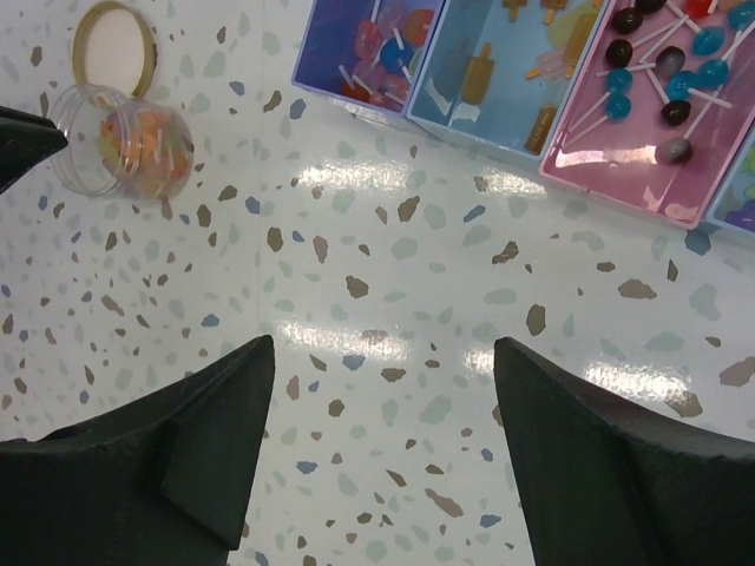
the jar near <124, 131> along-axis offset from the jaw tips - 23 cm
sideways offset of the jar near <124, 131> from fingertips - 20 cm left
